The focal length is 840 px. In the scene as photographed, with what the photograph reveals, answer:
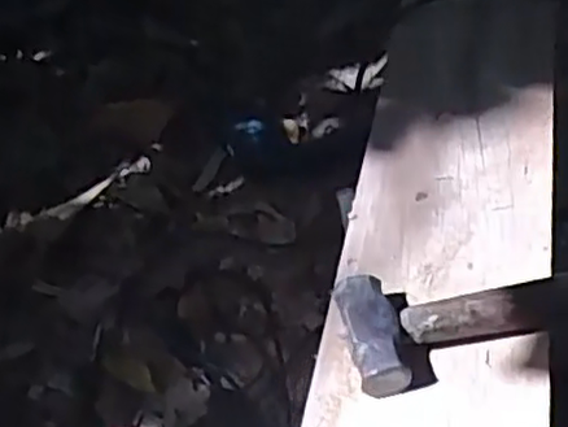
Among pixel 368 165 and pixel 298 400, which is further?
pixel 298 400

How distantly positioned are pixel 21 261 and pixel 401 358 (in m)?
0.800

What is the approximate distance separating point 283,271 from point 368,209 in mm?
467

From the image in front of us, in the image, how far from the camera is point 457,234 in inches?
28.28

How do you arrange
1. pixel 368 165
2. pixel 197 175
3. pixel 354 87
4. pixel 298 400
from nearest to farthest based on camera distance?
1. pixel 368 165
2. pixel 298 400
3. pixel 197 175
4. pixel 354 87

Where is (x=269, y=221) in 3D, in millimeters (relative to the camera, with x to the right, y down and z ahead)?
(-22, 11, 1264)

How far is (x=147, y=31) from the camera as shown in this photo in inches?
64.77

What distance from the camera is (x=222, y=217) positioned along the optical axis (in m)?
1.300

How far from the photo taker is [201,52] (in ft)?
5.234

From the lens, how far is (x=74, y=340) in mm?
1163

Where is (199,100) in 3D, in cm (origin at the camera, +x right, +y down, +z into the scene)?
(-14.4, -19.1, 142.3)

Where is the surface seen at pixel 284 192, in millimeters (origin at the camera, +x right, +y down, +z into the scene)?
(1, -32, 1306)

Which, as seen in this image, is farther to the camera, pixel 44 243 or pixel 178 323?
pixel 44 243

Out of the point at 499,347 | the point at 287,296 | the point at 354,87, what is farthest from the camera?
the point at 354,87

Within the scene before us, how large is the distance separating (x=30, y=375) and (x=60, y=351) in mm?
50

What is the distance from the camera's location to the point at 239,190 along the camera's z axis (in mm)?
1326

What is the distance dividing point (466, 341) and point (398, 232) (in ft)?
0.400

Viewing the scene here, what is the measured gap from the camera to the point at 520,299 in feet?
2.069

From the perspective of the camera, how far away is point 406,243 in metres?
0.711

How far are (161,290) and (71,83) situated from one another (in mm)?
585

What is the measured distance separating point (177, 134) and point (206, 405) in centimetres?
50.2

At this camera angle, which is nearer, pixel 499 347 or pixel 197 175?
pixel 499 347

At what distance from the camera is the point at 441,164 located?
30.32 inches
